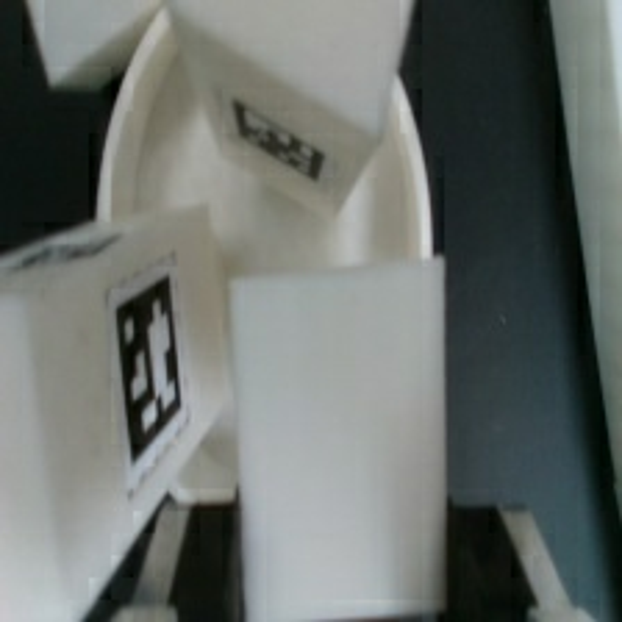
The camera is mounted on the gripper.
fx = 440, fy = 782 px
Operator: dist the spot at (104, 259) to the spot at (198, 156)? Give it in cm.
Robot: Approximately 7.0cm
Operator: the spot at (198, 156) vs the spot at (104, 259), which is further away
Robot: The spot at (198, 156)
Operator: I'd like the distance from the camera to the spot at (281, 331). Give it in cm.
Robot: Approximately 7.9cm
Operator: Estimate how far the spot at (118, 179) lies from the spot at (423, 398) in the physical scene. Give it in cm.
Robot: Approximately 10.7cm
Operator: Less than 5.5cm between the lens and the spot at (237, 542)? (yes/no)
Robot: No
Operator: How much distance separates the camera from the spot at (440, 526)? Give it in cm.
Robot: Approximately 8.1cm
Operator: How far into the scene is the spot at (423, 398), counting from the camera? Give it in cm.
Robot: Approximately 7.9cm
